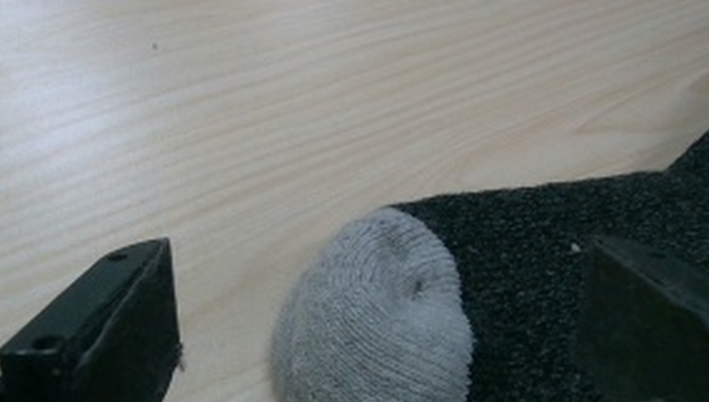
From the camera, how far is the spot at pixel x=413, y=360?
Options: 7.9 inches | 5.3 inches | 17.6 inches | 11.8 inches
5.3 inches
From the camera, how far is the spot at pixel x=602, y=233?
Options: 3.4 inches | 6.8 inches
6.8 inches
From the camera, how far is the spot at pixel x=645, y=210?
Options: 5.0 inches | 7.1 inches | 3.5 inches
7.1 inches
